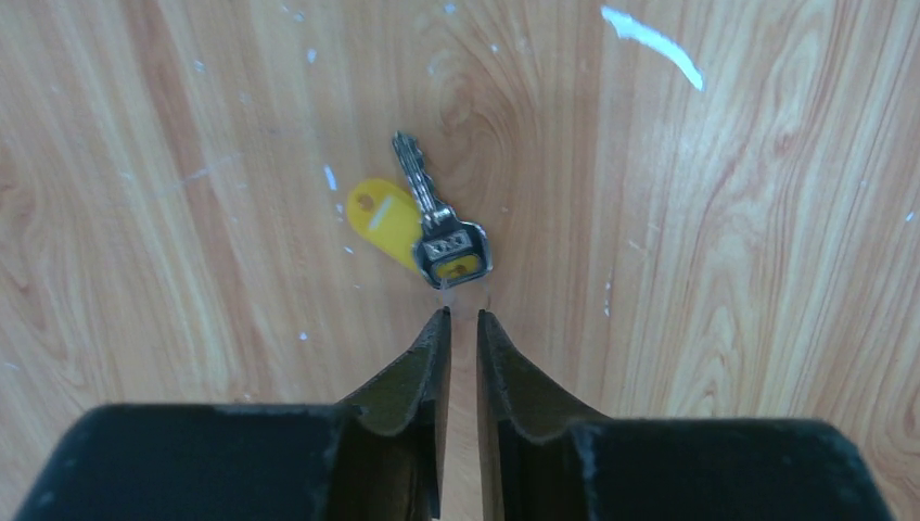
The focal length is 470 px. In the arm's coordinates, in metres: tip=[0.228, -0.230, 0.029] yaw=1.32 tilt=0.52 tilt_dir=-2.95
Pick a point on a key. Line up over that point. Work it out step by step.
Key: pixel (451, 254)
Where the gripper would land: (477, 292)
Error right in the image ≈ -0.007 m
Error up in the image ≈ 0.017 m
Image right, in the arm's axes = (cos(yaw), sin(yaw)) = (cos(1.32), sin(1.32)) = (0.248, 0.969)
Image up, in the arm's axes = (-sin(yaw), cos(yaw)) = (-0.969, 0.248)
Move = error right * image right + error up * image up = -0.007 * (0.248, 0.969) + 0.017 * (-0.969, 0.248) = (-0.018, -0.003) m
Target = tip + move = (0.228, -0.230) + (-0.018, -0.003) = (0.210, -0.233) m
Length of the move = sqrt((-0.018)^2 + (-0.003)^2) = 0.018 m
Lined up already (within 0.02 m)? 0.018 < 0.02, so yes
